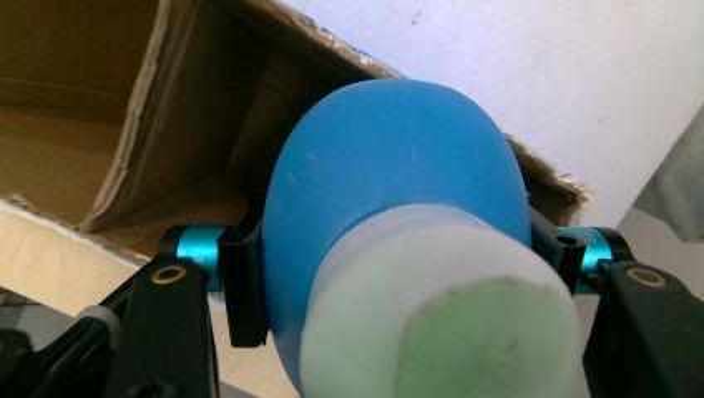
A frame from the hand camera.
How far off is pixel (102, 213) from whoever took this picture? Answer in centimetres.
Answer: 12.4 cm
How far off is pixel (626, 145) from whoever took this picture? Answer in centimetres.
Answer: 27.6 cm
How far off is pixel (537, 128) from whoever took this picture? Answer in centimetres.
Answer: 27.5 cm
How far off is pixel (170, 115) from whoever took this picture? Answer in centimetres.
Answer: 14.2 cm
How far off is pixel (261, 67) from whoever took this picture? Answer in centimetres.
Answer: 24.4 cm
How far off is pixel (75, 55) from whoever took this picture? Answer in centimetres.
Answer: 21.0 cm
